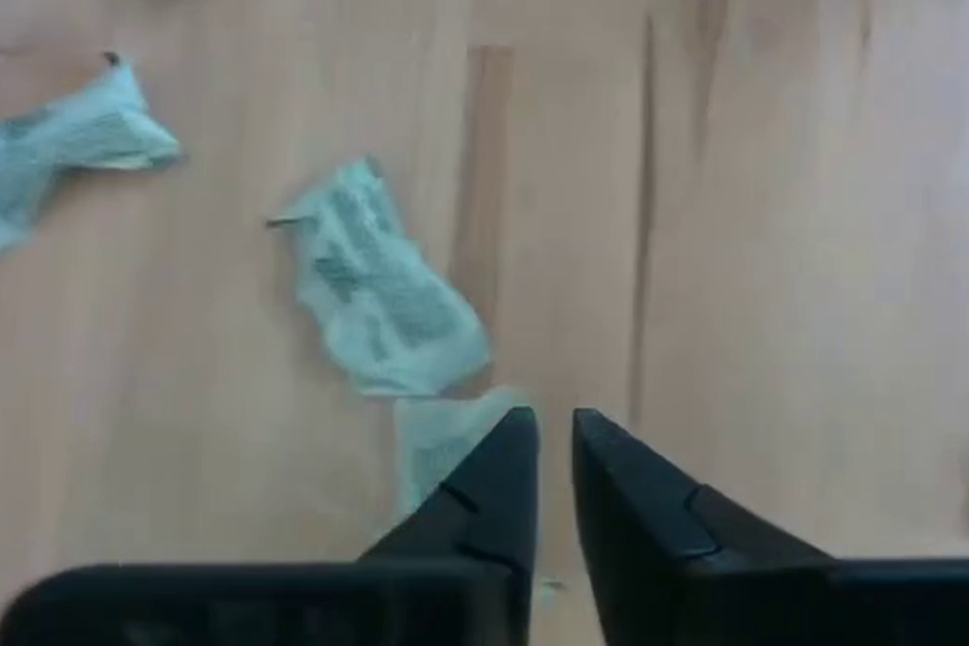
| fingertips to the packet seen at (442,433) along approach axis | 1.0 in |
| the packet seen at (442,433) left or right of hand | left |
